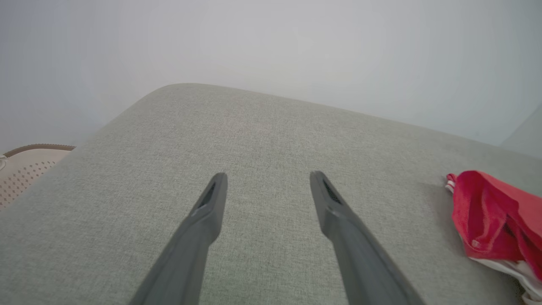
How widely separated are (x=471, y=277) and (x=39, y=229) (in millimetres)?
409

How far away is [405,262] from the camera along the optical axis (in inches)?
7.53

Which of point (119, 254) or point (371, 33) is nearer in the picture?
point (119, 254)

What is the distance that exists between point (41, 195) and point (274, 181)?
0.807 feet

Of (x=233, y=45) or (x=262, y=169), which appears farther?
(x=233, y=45)

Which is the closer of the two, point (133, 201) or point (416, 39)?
point (133, 201)

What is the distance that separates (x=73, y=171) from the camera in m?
0.233

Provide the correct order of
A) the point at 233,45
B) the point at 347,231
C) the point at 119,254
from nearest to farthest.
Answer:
the point at 347,231 → the point at 119,254 → the point at 233,45

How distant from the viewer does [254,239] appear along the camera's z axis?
189 mm

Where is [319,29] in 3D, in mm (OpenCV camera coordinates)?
(126, -288, 512)

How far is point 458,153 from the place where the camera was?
353mm

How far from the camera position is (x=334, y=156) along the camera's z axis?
29.3cm

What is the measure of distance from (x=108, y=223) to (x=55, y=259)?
0.044 metres

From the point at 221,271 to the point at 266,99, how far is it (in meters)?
0.332

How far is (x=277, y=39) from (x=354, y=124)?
12.14 inches

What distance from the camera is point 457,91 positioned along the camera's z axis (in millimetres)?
568

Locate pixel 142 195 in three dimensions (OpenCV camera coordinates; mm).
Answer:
(-130, 52, 212)

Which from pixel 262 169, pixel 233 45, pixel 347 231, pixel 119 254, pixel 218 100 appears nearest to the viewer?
pixel 347 231

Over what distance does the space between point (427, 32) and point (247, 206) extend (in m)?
0.610

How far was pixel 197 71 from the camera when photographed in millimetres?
576

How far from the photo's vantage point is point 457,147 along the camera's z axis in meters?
0.372

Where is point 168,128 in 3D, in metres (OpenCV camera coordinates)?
(-0.151, -0.025, 0.312)

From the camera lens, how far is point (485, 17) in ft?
1.509
